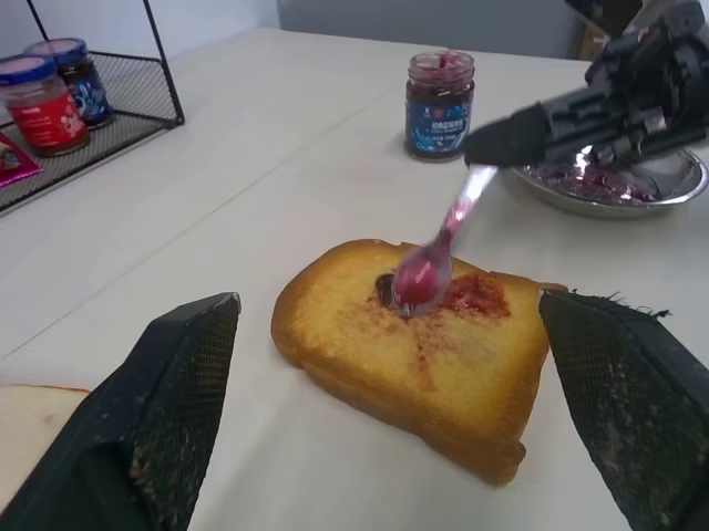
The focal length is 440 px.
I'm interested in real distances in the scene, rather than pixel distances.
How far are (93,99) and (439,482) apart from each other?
51.9 centimetres

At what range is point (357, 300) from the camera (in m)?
0.236

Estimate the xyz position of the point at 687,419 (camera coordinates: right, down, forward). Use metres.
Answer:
(0.045, 0.020, 0.059)

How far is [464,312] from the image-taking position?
8.56 inches

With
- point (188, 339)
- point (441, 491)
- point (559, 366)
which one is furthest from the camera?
point (441, 491)

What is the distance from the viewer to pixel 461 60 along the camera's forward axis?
0.354m

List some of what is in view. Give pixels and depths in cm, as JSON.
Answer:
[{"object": "metal plate", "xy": [664, 191], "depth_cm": 31.2}]

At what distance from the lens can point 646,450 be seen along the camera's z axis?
2.62 inches

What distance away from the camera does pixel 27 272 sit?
0.983 feet

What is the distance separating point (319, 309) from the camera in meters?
0.235

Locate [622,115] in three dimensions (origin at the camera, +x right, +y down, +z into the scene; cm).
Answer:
(13.1, -7.6, 21.4)

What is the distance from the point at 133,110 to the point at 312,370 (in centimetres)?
47.7

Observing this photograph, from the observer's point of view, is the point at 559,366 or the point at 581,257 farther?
the point at 581,257

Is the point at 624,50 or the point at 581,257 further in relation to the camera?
the point at 581,257

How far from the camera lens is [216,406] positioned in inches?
3.36

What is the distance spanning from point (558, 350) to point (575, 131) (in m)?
0.166

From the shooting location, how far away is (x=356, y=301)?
23.6cm

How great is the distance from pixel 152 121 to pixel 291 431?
444mm
